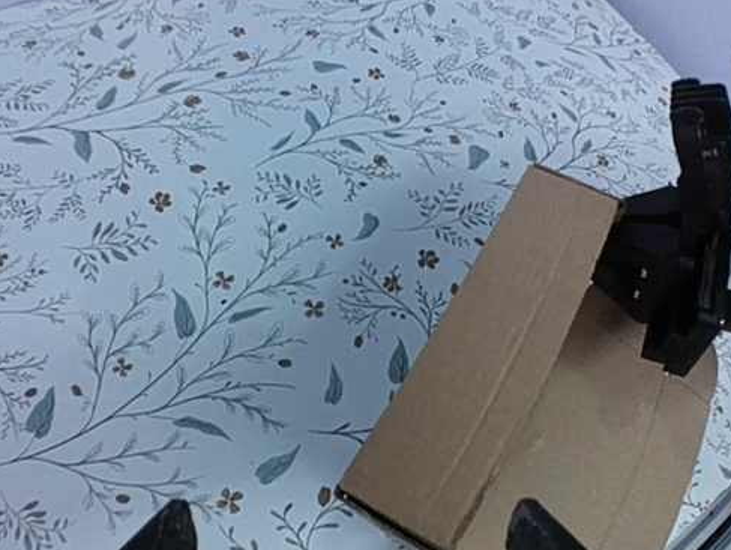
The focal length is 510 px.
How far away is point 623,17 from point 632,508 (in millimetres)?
809

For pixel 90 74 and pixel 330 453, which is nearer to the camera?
pixel 330 453

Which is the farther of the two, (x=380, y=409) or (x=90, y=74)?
(x=90, y=74)

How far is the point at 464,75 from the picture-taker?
48.5 cm

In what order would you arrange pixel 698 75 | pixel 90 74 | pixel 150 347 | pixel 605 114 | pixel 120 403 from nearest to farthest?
pixel 120 403 < pixel 150 347 < pixel 90 74 < pixel 605 114 < pixel 698 75

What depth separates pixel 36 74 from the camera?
0.378m

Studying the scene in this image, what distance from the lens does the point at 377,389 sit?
1.036 ft

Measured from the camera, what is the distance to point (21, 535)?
223mm

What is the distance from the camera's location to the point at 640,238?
0.226m

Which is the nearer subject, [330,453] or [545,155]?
[330,453]

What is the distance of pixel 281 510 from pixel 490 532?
117mm

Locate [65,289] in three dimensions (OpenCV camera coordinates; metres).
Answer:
(-0.199, 0.010, 0.300)

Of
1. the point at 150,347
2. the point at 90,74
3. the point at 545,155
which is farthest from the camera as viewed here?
the point at 545,155

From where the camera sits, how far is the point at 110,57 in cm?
40.3

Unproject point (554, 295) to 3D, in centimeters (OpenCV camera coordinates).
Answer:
(7.9, 0.9, 20.5)

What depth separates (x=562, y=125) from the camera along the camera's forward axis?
1.589 feet

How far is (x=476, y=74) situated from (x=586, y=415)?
0.364 metres

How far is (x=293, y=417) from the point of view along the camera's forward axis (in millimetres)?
297

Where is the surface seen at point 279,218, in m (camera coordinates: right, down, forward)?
(-0.061, -0.040, 0.360)

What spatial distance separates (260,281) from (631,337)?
0.785 feet

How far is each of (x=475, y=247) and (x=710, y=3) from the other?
616 mm

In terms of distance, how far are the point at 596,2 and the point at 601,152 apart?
377 millimetres

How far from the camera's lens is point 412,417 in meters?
0.186
